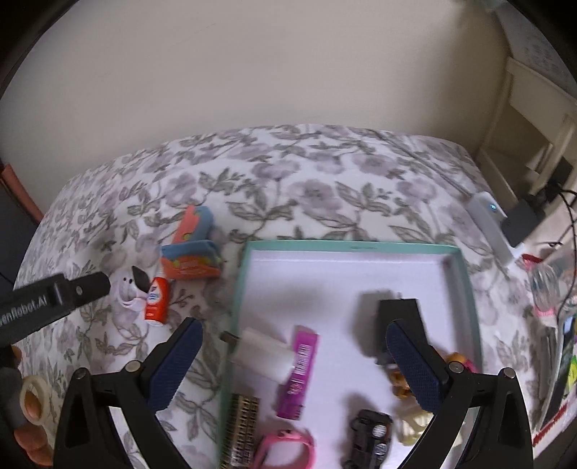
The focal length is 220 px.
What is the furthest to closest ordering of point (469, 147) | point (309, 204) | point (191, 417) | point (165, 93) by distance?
point (469, 147) → point (165, 93) → point (309, 204) → point (191, 417)

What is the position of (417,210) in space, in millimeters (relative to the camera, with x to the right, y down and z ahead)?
(168, -59, 263)

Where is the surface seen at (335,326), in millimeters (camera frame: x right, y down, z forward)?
(40, 66, 195)

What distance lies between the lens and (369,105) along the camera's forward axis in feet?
1.17

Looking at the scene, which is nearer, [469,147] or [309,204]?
[309,204]

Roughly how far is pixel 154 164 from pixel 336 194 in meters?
0.38

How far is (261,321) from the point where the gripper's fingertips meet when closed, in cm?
8.5

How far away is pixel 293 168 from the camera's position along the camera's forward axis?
315 mm

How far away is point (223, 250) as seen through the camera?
0.25 m

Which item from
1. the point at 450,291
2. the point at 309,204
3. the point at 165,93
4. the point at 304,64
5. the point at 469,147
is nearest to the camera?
the point at 450,291

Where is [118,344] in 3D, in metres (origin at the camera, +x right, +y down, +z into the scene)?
(-0.215, 0.111, 0.193)

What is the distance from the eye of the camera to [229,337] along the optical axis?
0.567 ft

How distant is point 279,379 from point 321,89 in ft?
1.51

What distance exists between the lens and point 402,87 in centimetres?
30.8

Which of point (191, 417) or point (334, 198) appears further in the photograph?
point (334, 198)

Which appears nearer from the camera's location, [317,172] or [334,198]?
[334,198]

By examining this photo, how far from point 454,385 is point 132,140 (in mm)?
708

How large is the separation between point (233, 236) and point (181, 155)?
263 mm

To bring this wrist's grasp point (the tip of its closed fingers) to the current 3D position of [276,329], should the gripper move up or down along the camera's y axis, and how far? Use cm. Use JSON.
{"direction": "down", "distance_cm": 3.4}

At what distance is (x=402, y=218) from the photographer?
0.26 metres

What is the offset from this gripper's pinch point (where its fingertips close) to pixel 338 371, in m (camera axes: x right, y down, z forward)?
(0.039, 0.066, 0.044)

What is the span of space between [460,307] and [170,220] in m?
0.39

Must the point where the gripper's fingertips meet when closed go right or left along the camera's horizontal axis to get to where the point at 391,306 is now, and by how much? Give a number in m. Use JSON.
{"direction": "right", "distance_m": 0.084}

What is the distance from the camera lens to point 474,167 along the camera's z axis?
0.32m

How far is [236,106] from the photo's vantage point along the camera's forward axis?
37.8cm

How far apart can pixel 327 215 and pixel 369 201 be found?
0.208 feet

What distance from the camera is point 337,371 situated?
0.17 metres
